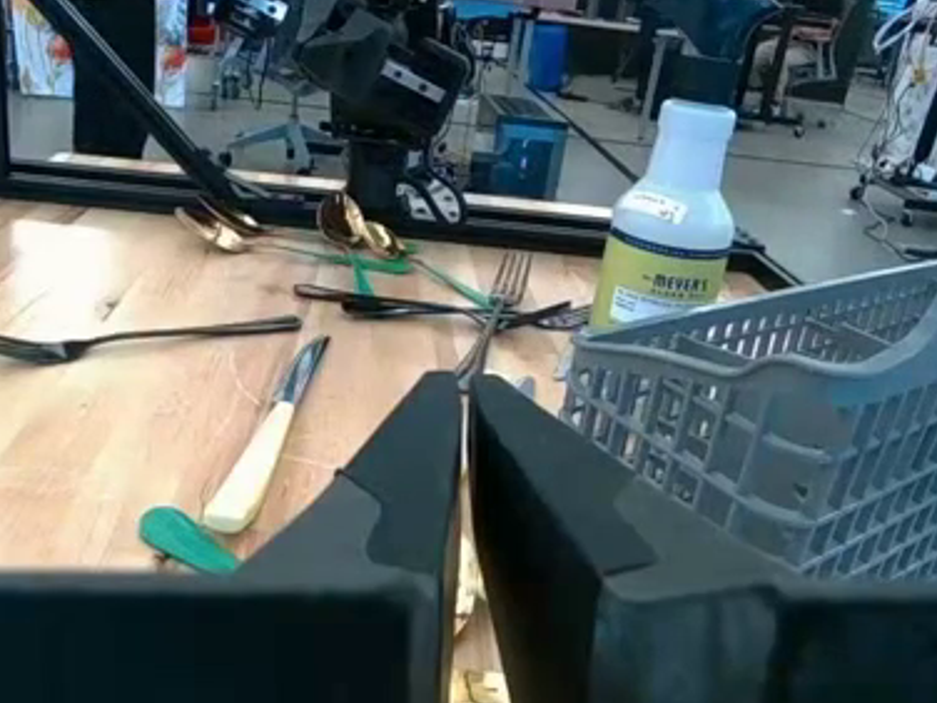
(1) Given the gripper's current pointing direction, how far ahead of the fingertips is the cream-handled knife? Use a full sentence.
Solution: The fingertips would draw level with the cream-handled knife after a forward move of 8 inches.
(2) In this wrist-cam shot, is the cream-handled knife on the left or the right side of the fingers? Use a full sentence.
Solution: The side of the gripper that the cream-handled knife is on is the left.
